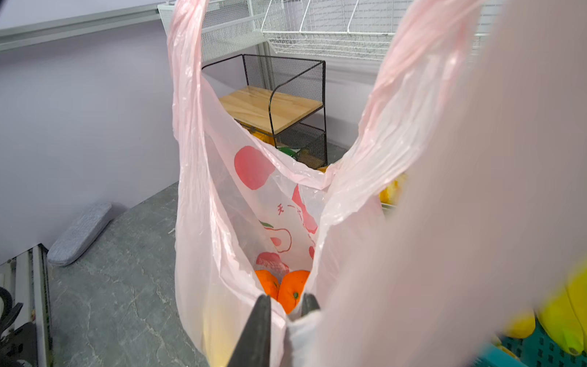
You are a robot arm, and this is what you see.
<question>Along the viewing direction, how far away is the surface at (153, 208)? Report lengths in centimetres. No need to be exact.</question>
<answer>Estimated at 62 centimetres.</answer>
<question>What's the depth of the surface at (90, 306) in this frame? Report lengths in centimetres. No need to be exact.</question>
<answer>Its depth is about 44 centimetres.</answer>
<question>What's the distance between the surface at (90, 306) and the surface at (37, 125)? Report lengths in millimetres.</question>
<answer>Looks like 358 millimetres.</answer>
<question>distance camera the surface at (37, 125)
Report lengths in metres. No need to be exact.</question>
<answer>About 0.48 metres from the camera.</answer>
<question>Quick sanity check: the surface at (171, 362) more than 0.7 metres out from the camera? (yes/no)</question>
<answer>No.</answer>
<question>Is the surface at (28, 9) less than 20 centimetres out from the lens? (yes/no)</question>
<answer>No.</answer>
